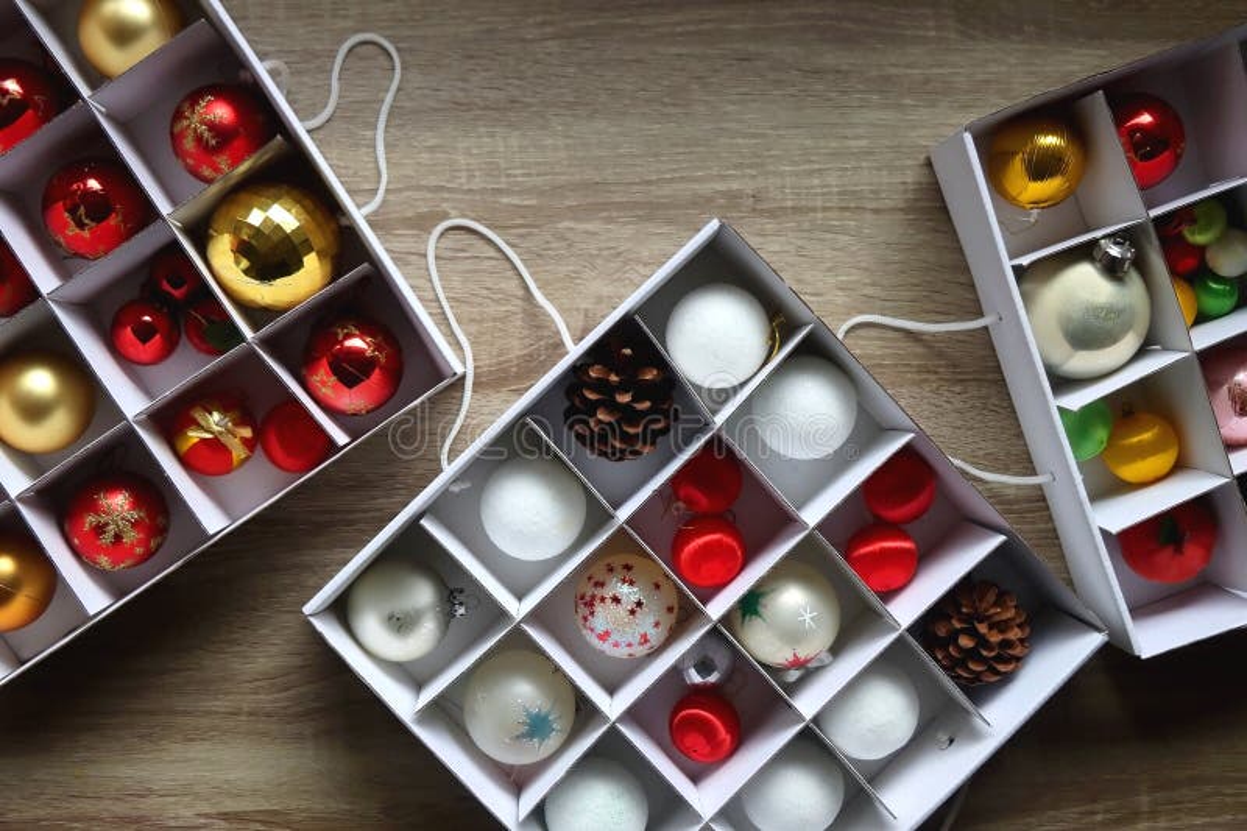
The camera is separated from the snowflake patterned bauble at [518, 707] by 725 mm.
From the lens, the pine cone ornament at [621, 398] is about 697 mm away.
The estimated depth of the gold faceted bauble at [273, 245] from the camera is 687 mm.
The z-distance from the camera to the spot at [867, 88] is 778 mm.
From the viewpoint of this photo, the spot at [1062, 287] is 734 mm away.
